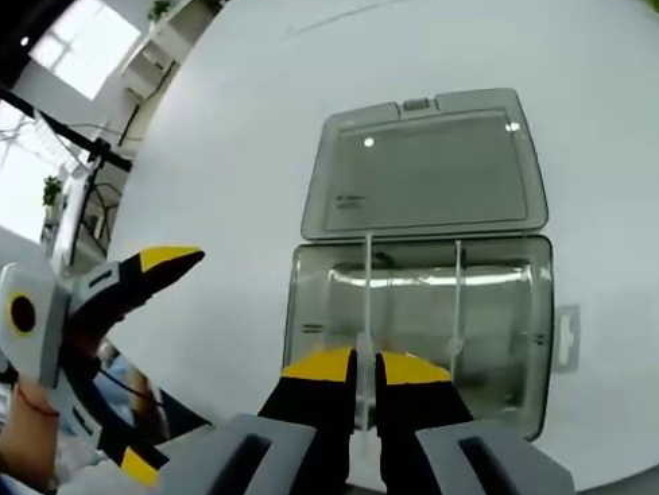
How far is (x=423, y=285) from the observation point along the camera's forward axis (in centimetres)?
19.0

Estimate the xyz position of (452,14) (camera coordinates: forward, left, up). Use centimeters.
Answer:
(23.7, -14.1, 28.4)

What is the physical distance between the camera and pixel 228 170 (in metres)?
0.34

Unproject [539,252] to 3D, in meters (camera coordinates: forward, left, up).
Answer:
(0.125, -0.113, -0.005)

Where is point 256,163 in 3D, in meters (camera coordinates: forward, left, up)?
(0.316, 0.087, 0.095)

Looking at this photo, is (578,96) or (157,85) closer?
(578,96)

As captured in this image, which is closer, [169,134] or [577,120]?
[577,120]

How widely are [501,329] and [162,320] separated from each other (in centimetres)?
39.9

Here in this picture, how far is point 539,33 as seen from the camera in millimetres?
176

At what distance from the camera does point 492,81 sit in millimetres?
196

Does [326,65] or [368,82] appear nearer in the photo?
[368,82]

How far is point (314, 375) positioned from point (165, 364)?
1.150 feet

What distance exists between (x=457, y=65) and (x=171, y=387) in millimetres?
509

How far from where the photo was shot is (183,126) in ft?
1.56

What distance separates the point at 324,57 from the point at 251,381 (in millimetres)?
389

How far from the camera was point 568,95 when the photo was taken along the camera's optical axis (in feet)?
0.51

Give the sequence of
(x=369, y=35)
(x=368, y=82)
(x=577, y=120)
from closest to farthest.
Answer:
(x=577, y=120)
(x=368, y=82)
(x=369, y=35)

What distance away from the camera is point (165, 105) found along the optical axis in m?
0.60

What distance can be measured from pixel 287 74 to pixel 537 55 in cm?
31.6

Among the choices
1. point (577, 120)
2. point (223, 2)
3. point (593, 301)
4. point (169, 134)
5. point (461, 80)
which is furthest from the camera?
point (223, 2)

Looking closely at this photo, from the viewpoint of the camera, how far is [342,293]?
21.9 cm

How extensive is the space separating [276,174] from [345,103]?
10.5 centimetres

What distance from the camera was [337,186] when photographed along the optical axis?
21.4cm
